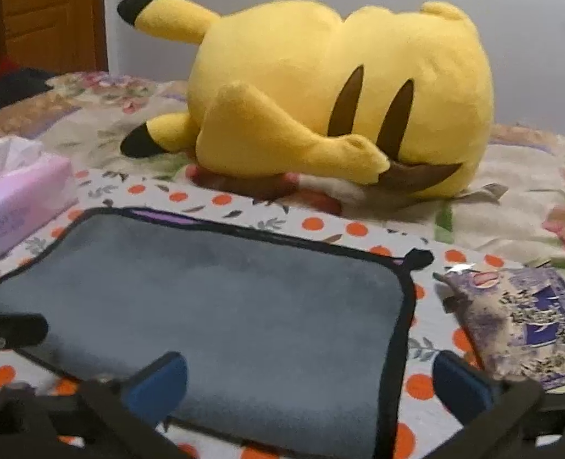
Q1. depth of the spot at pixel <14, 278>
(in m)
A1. Approximately 0.271 m

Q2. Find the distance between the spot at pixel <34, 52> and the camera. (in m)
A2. Approximately 1.327 m

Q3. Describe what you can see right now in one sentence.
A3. A large yellow plush toy lies face down on floral bedding, behind a grey mat with a black border on a white cloth with orange dots, with a pink tissue pack on the left and a patterned pouch on the right.

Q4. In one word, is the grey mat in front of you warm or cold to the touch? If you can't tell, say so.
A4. Unknown

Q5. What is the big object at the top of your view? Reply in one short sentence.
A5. It is a yellow plush toy that looks like Pikachu.

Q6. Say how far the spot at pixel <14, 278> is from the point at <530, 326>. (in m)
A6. Approximately 0.387 m

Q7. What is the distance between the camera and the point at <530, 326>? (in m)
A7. Approximately 0.238 m

